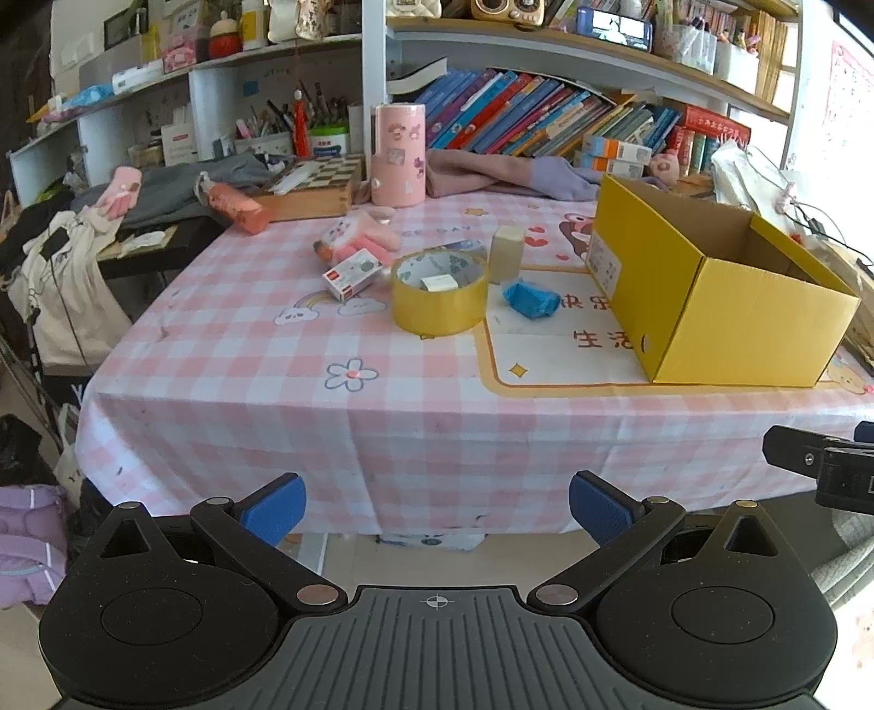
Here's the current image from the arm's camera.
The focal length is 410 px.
Input: what move in the camera's directions, left/right, up/down and forward/back, gets the small white box at (177, 139) to where the plush toy at (353, 232) is?
Output: 52.2cm right, 40.5cm down and 29.0cm back
Input: Down or up in the picture: which way must the small white box at (177, 139) go to end up at the cardboard box at (714, 296)?
Output: down
Input: Versus the cardboard box at (714, 296), is the small white box at (177, 139) further right or further left in the image?
Output: left
Input: The tape roll is staying where it is; to get the small white box at (177, 139) there, must it go farther from the camera or closer to it?
Output: closer
Input: Keeping the cardboard box at (714, 296) where it is, which way must the tape roll be moved to reach it, right or left?
Output: right
Input: To head to the tape roll, should the small white box at (177, 139) move down or up in the image?
Output: down
